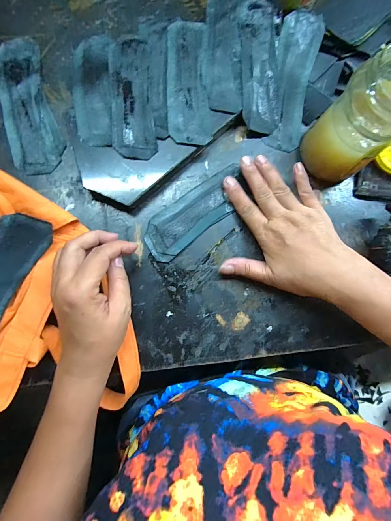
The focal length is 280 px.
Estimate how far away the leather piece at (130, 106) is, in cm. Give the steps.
Edge pixels: (126, 38), (138, 160)
True size ≈ 14.0 cm
Apparent size = √((138 − 126)² + (160 − 38)²) = 123 px
Distance = focal length × true size ÷ apparent size = 280 × 14.0 ÷ 123 = 31.9 cm
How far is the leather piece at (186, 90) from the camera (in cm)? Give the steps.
Edge pixels: (182, 21), (191, 144)
True size ≈ 14.4 cm
Apparent size = √((191 − 182)² + (144 − 21)²) = 123 px
Distance = focal length × true size ÷ apparent size = 280 × 14.4 ÷ 123 = 32.8 cm
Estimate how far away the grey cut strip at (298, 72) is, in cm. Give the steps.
Edge pixels: (307, 10), (277, 149)
True size ≈ 17.3 cm
Apparent size = √((307 − 277)² + (149 − 10)²) = 142 px
Distance = focal length × true size ÷ apparent size = 280 × 17.3 ÷ 142 = 34.1 cm
